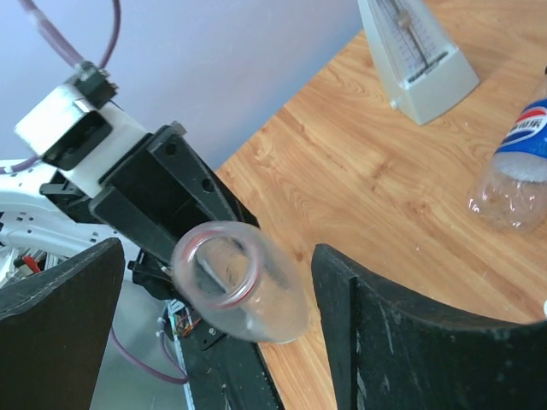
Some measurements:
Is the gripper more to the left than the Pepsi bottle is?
yes
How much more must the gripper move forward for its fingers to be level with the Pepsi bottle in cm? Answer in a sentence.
I'd say 15.4 centimetres.
